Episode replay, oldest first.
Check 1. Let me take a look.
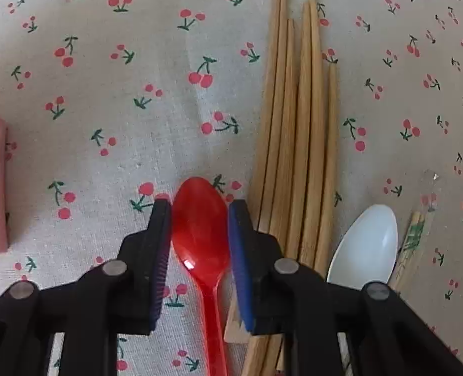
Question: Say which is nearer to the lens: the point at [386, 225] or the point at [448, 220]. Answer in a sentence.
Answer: The nearer one is the point at [386, 225].

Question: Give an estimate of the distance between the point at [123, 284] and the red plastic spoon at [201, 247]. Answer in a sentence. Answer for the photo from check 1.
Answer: My estimate is 1.8 in.

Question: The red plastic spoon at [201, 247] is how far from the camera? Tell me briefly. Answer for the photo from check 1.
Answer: Roughly 4.8 in.

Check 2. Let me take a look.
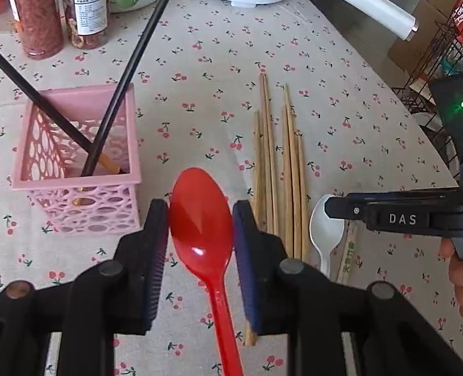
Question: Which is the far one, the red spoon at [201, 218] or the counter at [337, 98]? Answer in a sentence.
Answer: The counter is farther.

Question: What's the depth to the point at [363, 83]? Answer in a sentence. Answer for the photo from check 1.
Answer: The point at [363, 83] sits about 6.2 in away.

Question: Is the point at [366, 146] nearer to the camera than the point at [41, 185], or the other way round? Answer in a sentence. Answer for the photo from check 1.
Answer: Pretty sure it's the point at [41, 185].

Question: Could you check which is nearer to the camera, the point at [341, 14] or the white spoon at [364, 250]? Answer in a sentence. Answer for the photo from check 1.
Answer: Pretty sure it's the white spoon at [364, 250].

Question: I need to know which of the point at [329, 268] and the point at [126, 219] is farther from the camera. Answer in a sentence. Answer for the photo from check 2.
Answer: I think the point at [329, 268].

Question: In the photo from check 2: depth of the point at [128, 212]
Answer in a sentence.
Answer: The camera is 8.2 in from the point at [128, 212].

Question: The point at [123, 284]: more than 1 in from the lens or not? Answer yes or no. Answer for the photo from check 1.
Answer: Yes

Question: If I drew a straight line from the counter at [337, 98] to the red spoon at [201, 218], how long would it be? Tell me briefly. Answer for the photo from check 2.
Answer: Around 12.7 in.

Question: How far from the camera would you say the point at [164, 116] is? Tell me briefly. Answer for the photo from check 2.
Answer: Roughly 12.0 in from the viewpoint.

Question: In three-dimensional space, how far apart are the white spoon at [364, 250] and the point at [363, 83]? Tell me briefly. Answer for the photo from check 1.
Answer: approx 3.6 in

